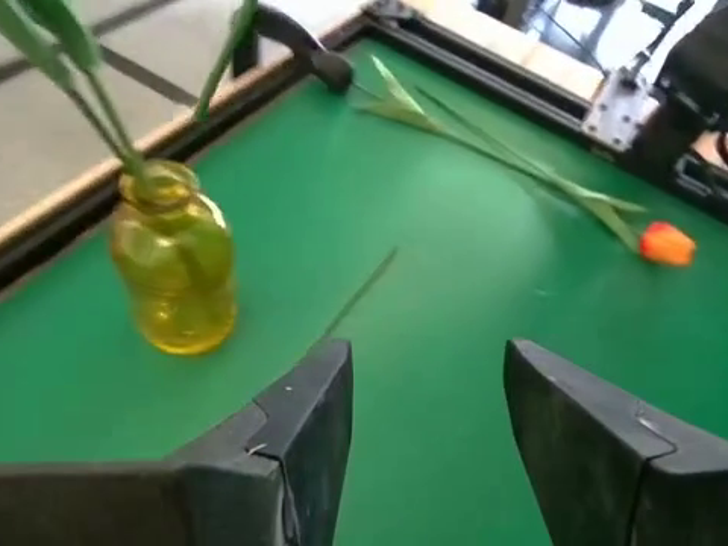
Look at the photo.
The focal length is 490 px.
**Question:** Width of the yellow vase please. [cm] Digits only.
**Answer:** 5.9

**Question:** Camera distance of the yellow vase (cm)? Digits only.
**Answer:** 25.0

